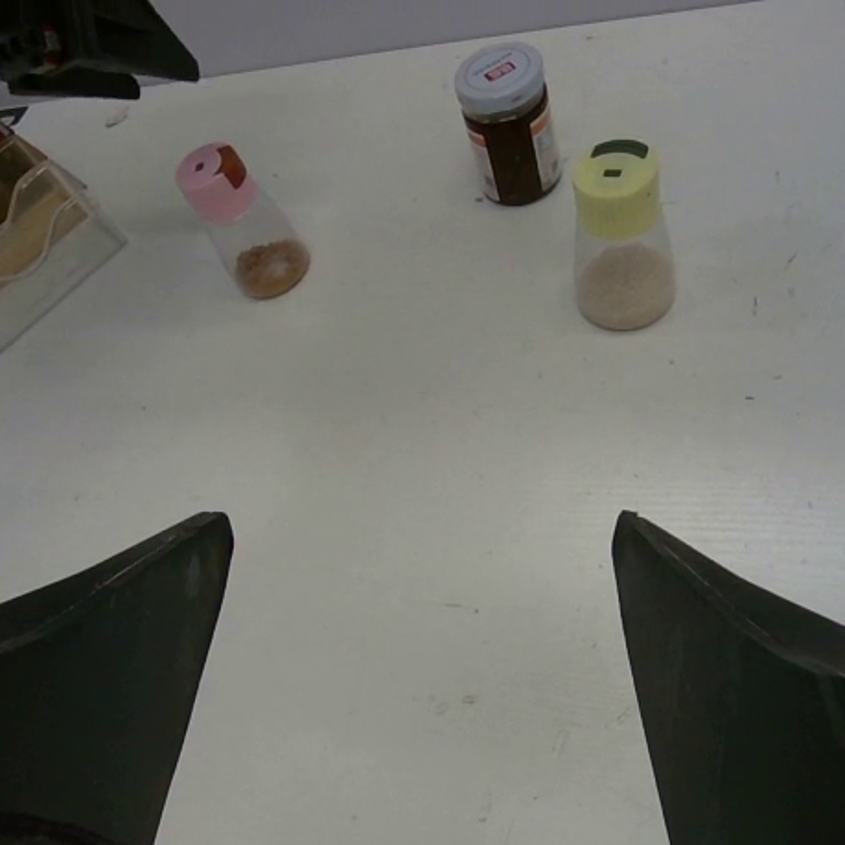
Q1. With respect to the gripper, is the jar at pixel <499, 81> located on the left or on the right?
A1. Right for the jar at pixel <499, 81>.

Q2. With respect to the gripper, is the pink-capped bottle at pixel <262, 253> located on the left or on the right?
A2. Left for the pink-capped bottle at pixel <262, 253>.

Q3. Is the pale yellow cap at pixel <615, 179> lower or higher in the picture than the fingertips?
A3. The pale yellow cap at pixel <615, 179> is higher in the picture.

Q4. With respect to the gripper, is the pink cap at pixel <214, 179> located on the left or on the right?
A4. Left for the pink cap at pixel <214, 179>.

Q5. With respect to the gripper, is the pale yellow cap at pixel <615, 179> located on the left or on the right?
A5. Right for the pale yellow cap at pixel <615, 179>.

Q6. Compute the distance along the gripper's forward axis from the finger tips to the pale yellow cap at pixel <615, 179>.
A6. 27.7 cm.

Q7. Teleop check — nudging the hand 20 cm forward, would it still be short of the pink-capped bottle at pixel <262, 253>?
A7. yes

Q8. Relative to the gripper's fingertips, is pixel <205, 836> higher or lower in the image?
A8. Pixel <205, 836> is lower in the image.

